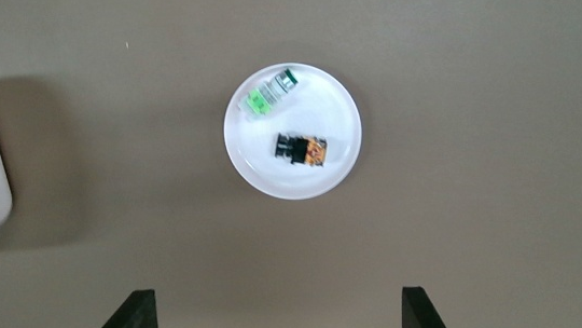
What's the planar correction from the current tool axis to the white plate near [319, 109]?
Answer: right: 1.3 in / up: 2.3 in
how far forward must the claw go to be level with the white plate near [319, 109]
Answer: approximately 16.3 in
